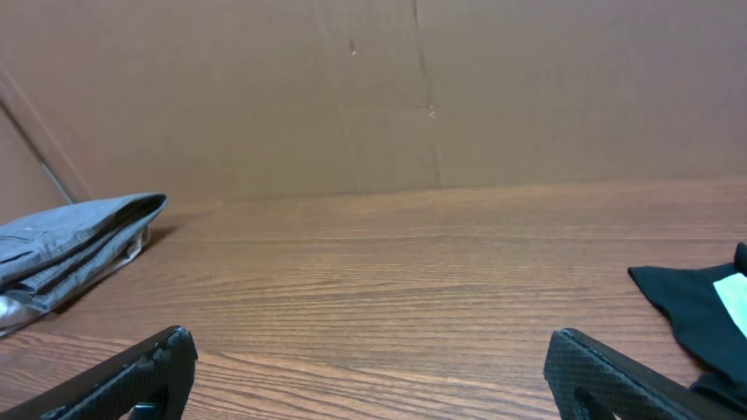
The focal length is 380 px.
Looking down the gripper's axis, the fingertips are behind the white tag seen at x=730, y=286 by 0.181 m.
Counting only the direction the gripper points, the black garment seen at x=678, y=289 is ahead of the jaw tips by 0.199 m.
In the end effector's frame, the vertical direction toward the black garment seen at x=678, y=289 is down.
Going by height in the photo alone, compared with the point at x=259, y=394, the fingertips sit higher.
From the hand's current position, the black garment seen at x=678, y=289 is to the right.
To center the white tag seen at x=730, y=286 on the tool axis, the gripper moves 0.291 m right and 0.113 m down.
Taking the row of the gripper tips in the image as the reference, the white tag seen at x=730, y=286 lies above it.
